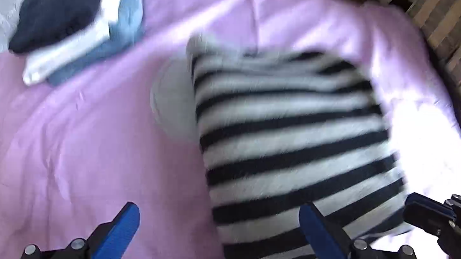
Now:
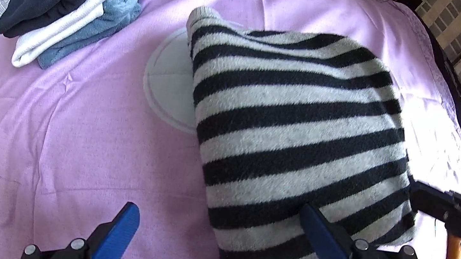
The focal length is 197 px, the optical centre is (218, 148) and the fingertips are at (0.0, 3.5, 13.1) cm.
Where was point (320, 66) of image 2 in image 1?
[305, 81]
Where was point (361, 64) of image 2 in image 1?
[344, 75]
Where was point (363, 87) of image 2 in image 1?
[346, 97]
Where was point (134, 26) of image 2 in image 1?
[139, 48]
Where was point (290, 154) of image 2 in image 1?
[279, 160]
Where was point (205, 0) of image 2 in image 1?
[203, 21]
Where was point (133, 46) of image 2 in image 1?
[139, 66]
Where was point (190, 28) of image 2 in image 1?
[190, 55]
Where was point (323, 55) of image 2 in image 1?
[309, 70]
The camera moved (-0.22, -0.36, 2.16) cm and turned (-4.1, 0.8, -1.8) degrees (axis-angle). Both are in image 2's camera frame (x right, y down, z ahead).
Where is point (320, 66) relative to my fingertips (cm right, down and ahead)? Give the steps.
Same point in image 1: (305, 81)
Lens distortion: too large to triangulate
Depth ~ 14.7 cm
Right of the camera ~ 9.1 cm
Down from the camera ~ -7.3 cm
From the fingertips = (right, down, depth) - fingertips = (9.1, -7.3, 14.7) - (0.0, 3.5, 13.1) = (9.1, -10.8, 1.6) cm
Would closing now pinch that exact spot? no
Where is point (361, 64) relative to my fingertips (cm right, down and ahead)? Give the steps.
Same point in image 1: (344, 75)
Lens distortion: too large to triangulate
Depth ~ 14.5 cm
Right of the camera ~ 14.4 cm
Down from the camera ~ -8.4 cm
From the fingertips = (right, down, depth) - fingertips = (14.4, -8.4, 14.5) - (0.0, 3.5, 13.1) = (14.4, -11.9, 1.4) cm
Would closing now pinch that exact spot? no
